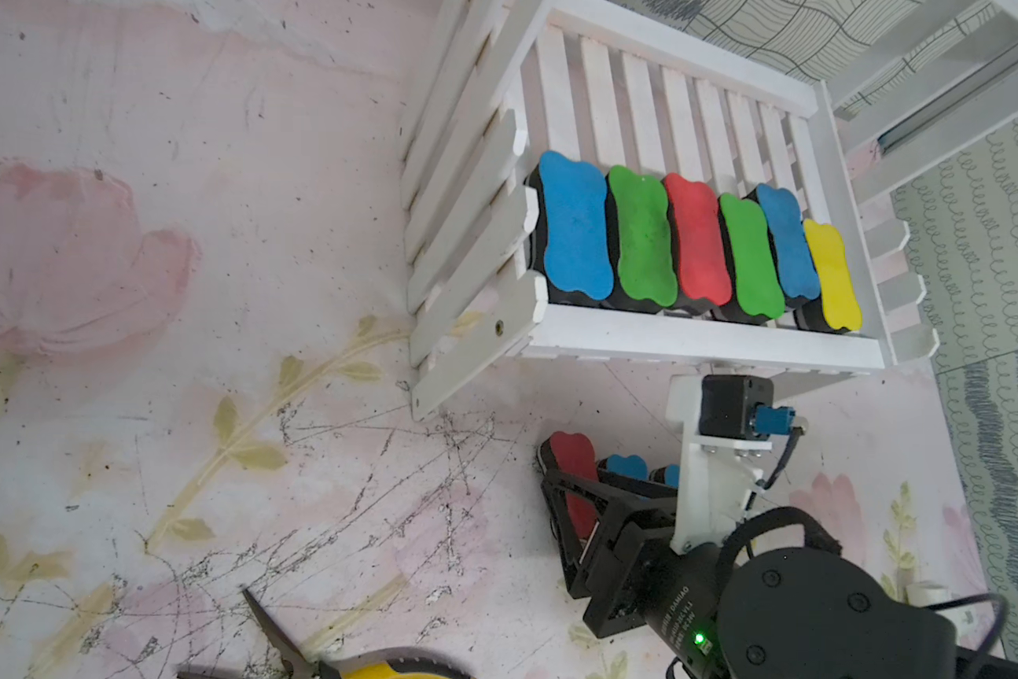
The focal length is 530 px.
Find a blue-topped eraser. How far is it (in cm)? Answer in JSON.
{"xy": [779, 203], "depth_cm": 32.8}
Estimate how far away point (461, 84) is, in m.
0.285
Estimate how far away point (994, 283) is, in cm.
67.0
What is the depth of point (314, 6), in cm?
39.4
